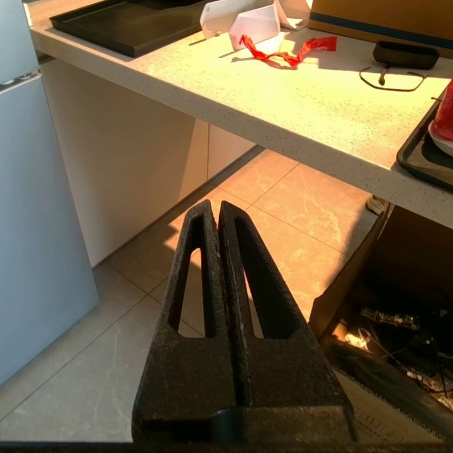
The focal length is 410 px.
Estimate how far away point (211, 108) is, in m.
0.583
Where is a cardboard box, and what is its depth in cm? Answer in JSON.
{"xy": [433, 24], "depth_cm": 65.8}
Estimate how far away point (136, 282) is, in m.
1.388
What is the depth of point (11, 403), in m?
1.111
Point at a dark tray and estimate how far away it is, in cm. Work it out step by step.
Location: (131, 26)
Edges: (56, 28), (200, 28)
Apparent size = 200 - 56 = 144 px
Actual size ≈ 27.4 cm
Distance = focal length × actual size / apparent size = 410 × 27.4 / 144 = 78.0 cm
